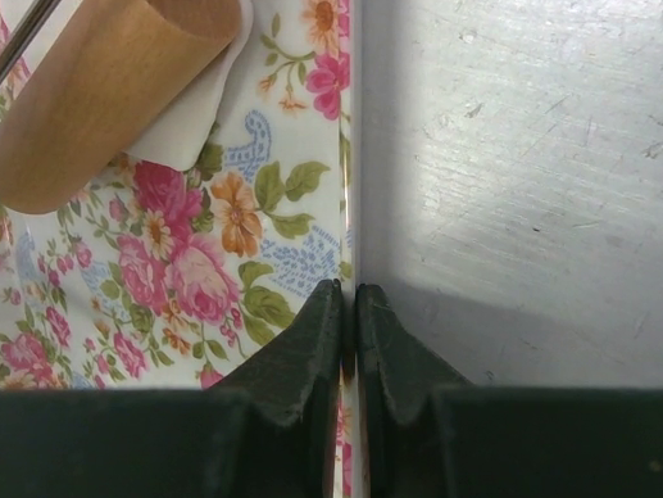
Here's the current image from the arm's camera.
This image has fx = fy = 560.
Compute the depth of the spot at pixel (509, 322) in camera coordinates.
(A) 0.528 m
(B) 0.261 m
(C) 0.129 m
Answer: (C) 0.129 m
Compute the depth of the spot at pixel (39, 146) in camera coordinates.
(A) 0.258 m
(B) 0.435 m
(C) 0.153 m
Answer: (C) 0.153 m
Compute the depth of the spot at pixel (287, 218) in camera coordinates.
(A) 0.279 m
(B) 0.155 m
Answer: (B) 0.155 m
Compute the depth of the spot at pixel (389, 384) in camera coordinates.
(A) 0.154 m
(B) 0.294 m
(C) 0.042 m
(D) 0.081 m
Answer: (D) 0.081 m
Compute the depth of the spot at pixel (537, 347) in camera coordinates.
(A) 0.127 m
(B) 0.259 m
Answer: (A) 0.127 m
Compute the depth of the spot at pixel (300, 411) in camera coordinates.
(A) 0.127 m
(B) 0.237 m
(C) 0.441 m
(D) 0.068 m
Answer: (D) 0.068 m
